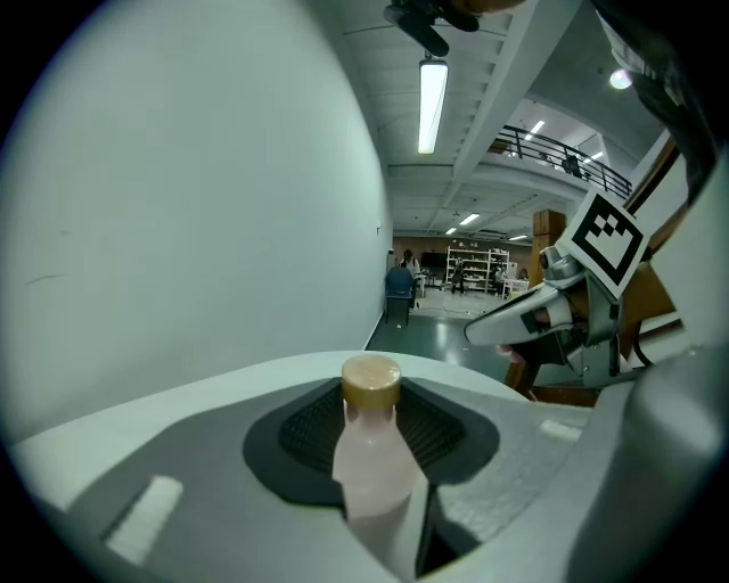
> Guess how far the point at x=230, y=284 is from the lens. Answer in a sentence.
Its depth is about 30.7 centimetres.
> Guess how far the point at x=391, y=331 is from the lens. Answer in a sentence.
Its depth is about 206.9 centimetres.
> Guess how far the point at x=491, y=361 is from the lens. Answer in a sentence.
Its depth is about 145.1 centimetres.
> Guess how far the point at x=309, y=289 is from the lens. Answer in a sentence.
Its depth is about 62.4 centimetres.
